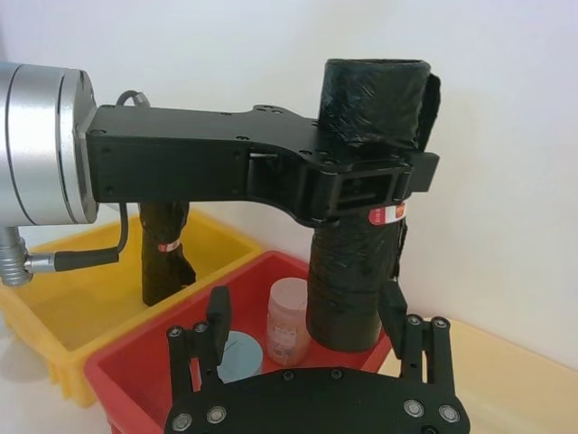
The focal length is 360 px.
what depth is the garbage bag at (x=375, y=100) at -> I'd say 14.4 centimeters.
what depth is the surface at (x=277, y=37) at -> I'd say 36.9 centimeters.
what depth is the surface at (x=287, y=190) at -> I'd say 13.8 centimeters.
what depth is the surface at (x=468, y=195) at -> I'd say 31.4 centimeters.
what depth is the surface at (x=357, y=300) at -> I'd say 18.9 centimeters.
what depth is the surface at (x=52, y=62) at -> I'd say 63.7 centimeters.
